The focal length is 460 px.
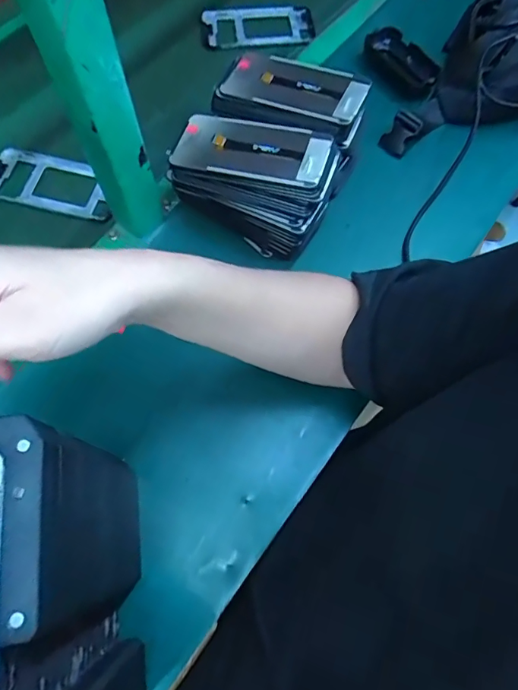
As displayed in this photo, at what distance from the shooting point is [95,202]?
1.778 ft

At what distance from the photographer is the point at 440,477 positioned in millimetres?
288

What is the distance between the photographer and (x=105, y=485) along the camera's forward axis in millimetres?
330

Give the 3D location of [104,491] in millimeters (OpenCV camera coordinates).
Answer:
(-109, 103, 325)

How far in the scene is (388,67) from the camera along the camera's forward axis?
62.5cm

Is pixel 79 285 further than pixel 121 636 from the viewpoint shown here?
No

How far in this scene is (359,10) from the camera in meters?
0.822

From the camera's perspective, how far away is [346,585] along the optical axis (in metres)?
0.350

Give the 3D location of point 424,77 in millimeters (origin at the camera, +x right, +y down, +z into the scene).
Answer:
(221, -355, 616)

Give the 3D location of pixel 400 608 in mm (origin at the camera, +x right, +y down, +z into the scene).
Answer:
(89, 165, 288)

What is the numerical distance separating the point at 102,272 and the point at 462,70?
0.576 m

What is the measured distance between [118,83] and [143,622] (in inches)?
17.53

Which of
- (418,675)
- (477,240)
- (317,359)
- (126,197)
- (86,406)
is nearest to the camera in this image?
(418,675)

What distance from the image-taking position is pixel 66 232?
1.838ft

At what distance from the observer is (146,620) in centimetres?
39.5

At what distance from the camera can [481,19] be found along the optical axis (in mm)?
589

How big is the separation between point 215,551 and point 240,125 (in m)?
0.426

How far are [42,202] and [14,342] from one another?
1.348ft

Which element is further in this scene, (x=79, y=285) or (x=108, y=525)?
(x=108, y=525)

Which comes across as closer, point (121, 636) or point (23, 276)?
point (23, 276)

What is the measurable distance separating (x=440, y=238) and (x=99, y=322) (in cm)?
58.7

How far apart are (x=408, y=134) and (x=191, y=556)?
535 mm

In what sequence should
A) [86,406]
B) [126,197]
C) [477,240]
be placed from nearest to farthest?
[86,406] → [126,197] → [477,240]
